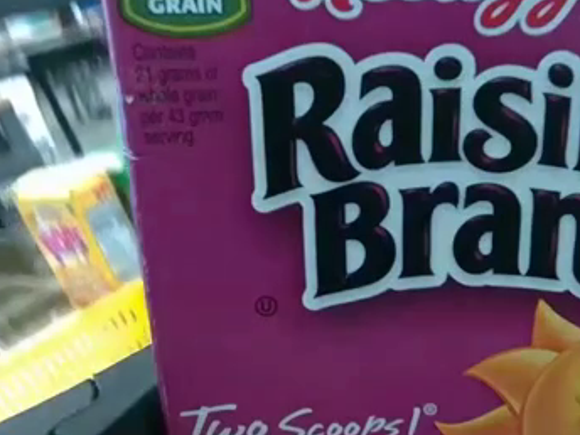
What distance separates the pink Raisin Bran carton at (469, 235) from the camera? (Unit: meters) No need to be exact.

It's 0.06m away.

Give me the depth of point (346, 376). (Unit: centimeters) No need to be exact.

Close to 7cm.

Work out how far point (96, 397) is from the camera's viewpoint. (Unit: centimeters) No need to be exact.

Close to 7cm.

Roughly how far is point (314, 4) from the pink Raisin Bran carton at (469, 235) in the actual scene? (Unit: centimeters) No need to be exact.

They're about 3cm apart.

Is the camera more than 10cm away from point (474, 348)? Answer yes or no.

no

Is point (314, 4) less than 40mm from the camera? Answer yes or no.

no

